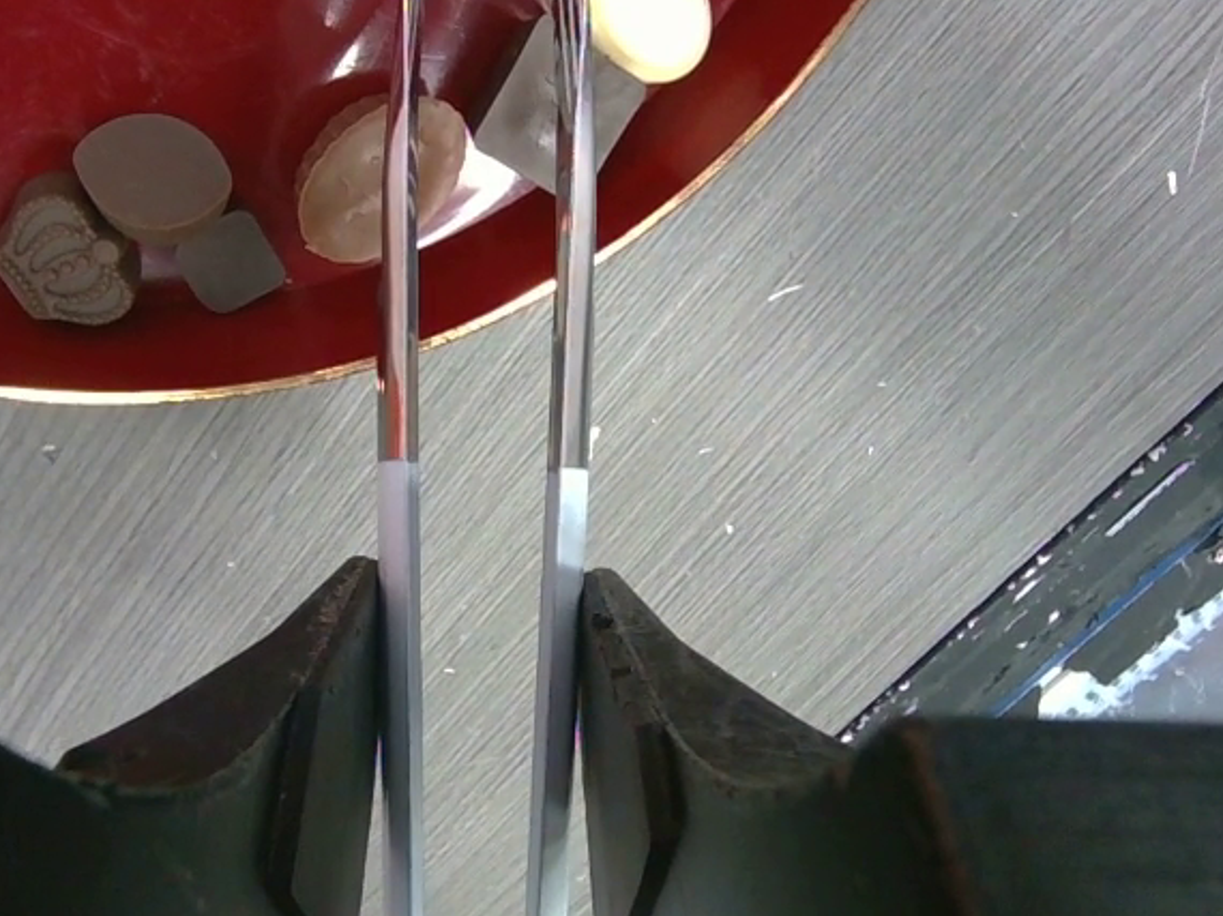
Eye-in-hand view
How wide is the oval tan chocolate near (151,166), for grasping purposes, in cm?
Answer: About 2.4 cm
